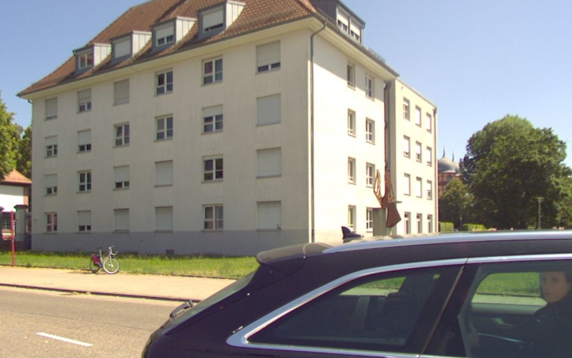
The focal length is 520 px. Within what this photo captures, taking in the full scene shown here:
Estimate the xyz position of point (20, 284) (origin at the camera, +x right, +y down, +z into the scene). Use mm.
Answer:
(-8993, 3444, 16935)

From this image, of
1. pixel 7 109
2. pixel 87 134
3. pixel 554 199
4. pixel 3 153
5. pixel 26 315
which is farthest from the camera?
pixel 554 199

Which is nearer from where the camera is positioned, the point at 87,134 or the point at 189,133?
the point at 189,133

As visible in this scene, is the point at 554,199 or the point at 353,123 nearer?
the point at 353,123

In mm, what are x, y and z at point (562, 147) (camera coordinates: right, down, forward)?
(38094, -4110, 76563)

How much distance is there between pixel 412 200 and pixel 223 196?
16.6 meters

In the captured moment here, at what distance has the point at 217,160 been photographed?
95.8ft

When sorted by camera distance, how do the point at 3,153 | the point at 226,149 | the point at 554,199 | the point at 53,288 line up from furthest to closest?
the point at 554,199 > the point at 226,149 > the point at 3,153 > the point at 53,288

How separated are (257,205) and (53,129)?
18719mm

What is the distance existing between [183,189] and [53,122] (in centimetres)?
1360

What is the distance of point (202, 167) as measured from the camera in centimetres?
2960

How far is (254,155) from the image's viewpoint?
27877 millimetres

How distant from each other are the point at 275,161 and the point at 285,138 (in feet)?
4.09

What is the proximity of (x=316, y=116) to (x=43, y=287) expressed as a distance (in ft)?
50.6

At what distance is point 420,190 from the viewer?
41.5 m

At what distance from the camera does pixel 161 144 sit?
31.4 metres

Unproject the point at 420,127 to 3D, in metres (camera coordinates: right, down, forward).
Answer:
(10.29, -3.77, 41.88)

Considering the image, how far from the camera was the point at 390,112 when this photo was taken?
37948mm

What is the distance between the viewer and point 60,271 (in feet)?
70.4

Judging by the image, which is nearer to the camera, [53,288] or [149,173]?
[53,288]

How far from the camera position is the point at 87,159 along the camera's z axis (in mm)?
34846

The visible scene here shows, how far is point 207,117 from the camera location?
2986cm

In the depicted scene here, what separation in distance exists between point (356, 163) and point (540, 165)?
49389 mm
